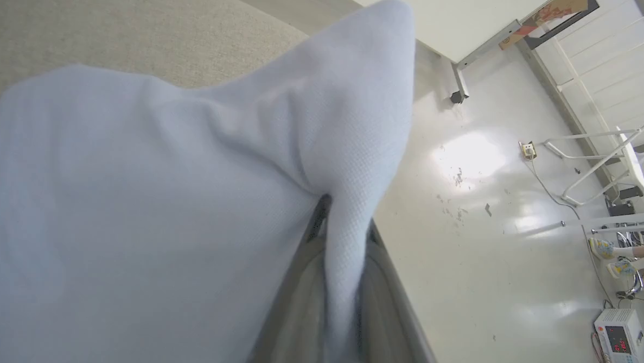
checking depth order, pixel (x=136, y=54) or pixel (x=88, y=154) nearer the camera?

pixel (x=88, y=154)

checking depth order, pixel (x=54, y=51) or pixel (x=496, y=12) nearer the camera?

pixel (x=54, y=51)

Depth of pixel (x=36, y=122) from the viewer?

around 14.4 centimetres

